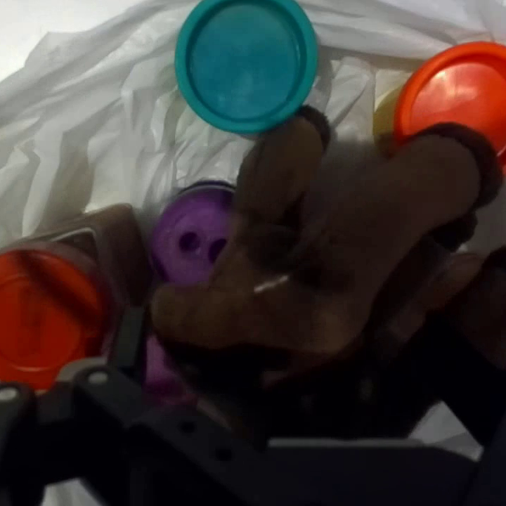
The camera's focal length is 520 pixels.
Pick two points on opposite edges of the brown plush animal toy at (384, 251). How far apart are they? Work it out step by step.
Actual size ≈ 11.0 cm
Edges: (189, 381), (500, 175)
Size in pixels = sqrt((500 - 189)^2 + (381 - 175)^2) = 373 px
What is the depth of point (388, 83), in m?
0.226
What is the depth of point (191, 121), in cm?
23.2
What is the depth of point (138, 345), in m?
0.133
